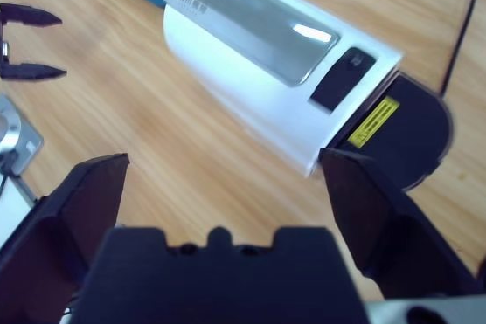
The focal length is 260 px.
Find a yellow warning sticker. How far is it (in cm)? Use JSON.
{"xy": [389, 106], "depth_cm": 21.5}
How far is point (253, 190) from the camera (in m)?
0.409
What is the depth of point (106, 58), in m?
0.526
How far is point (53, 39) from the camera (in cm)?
57.6
